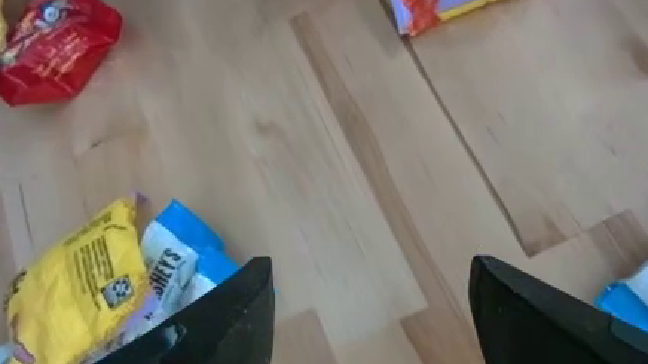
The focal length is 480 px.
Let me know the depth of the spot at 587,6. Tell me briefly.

21.1 cm, roughly.

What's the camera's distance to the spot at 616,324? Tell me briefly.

The depth is 7.3 cm.

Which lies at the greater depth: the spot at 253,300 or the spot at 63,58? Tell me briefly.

The spot at 63,58 is deeper.

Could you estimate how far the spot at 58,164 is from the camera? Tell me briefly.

The spot at 58,164 sits about 25.7 cm away.

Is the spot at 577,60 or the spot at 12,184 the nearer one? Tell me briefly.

the spot at 577,60

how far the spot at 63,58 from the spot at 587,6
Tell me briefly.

It's about 25.8 cm.

